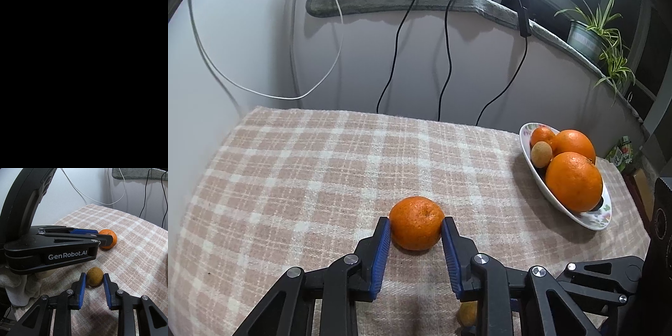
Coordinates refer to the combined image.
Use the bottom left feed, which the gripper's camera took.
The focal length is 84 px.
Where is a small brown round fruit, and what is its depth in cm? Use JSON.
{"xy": [95, 278], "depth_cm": 11.2}
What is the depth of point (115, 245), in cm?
16.3
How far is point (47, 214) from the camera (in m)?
0.263
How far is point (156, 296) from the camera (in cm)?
8.7
